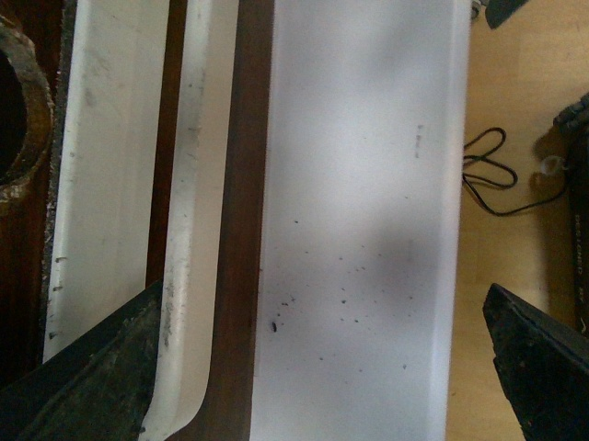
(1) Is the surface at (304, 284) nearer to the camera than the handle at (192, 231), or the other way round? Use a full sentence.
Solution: Looking at the handle at (192, 231) and the surface at (304, 284), the camera sits closer to the handle at (192, 231).
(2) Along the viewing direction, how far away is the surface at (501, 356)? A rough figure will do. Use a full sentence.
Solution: Along the camera's viewing axis, the surface at (501, 356) is 9 cm out.
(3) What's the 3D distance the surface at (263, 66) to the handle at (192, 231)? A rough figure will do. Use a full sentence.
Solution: The straight-line distance between the surface at (263, 66) and the handle at (192, 231) is 19 cm.
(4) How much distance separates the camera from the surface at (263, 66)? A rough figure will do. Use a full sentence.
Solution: By my estimate, the surface at (263, 66) is 24 cm from the camera.
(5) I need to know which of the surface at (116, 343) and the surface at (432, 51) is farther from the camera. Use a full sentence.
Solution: As for the surface at (116, 343) and the surface at (432, 51), the farther away is the surface at (432, 51).
